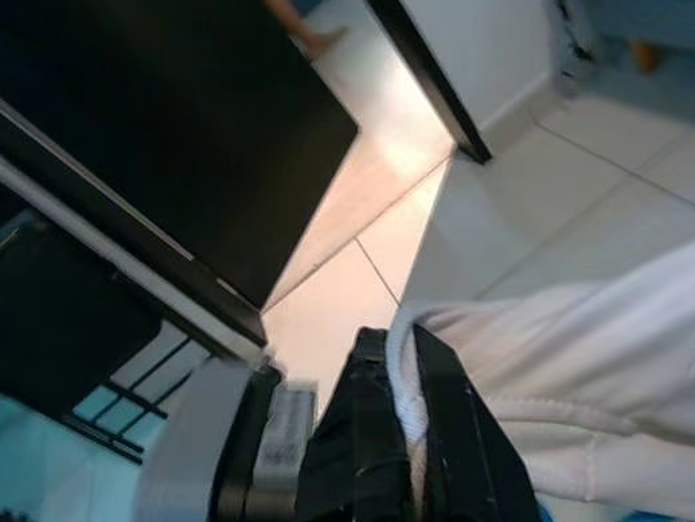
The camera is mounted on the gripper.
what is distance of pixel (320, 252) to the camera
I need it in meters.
Around 1.412 m
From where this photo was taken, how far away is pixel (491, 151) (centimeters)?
Around 122.2 cm
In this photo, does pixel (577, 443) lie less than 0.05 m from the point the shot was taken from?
No
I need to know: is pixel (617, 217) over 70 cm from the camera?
Yes
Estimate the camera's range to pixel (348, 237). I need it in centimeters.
Around 137.9 cm
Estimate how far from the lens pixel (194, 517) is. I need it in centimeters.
Around 9.5 cm
